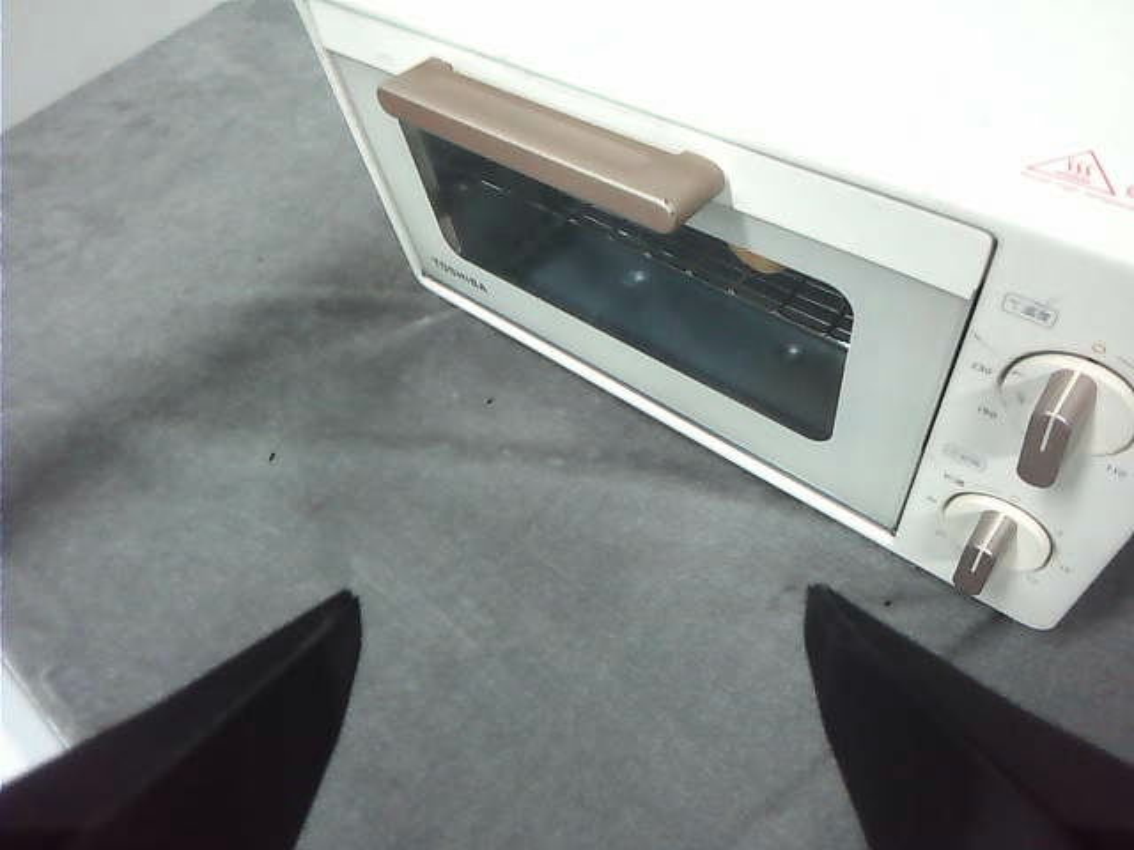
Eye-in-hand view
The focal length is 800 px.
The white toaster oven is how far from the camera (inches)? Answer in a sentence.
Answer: The camera sees the white toaster oven at a depth of 9.2 inches.
